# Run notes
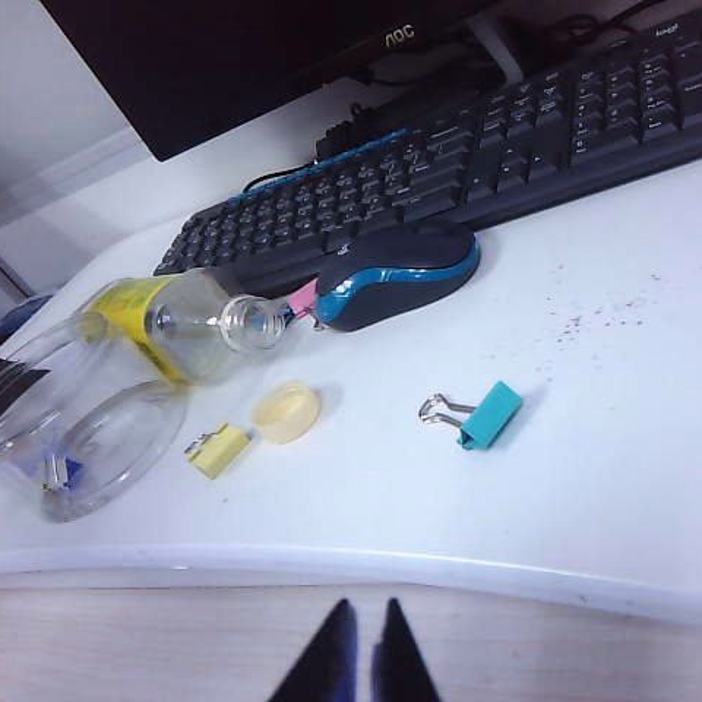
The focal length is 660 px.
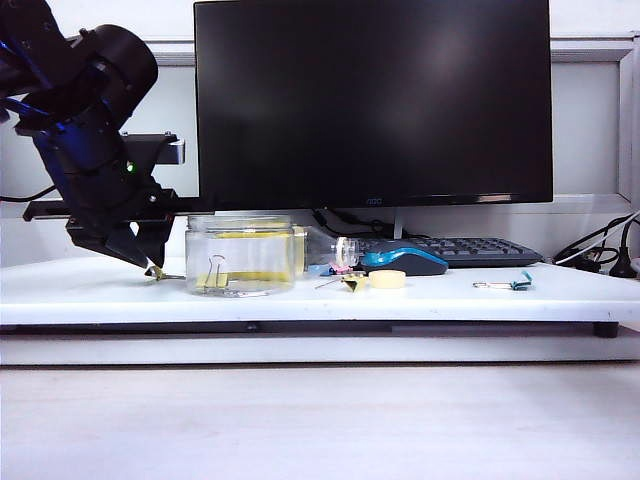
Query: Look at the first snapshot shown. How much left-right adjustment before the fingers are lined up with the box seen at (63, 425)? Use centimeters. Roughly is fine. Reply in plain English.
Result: For the box seen at (63, 425): 18 centimeters left.
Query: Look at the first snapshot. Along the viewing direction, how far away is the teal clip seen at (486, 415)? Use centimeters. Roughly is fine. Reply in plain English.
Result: About 25 centimeters from the camera.
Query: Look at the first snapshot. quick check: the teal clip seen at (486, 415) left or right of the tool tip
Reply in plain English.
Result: It's right for the teal clip seen at (486, 415).
